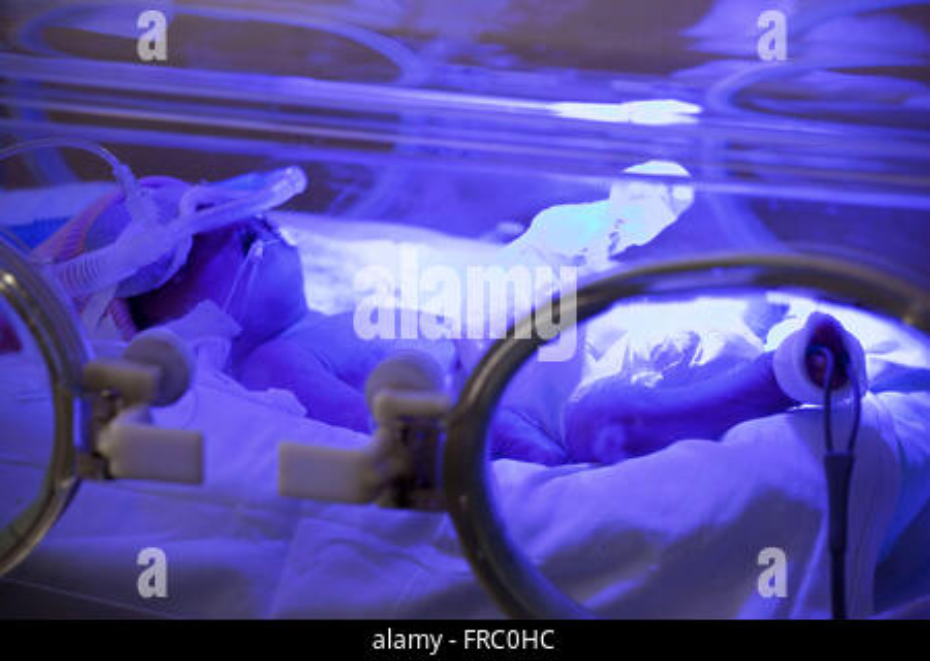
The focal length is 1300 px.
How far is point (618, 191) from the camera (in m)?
0.64
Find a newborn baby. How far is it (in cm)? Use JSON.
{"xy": [530, 397], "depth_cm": 63.0}
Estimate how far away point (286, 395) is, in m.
0.64
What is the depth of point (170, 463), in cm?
49.8
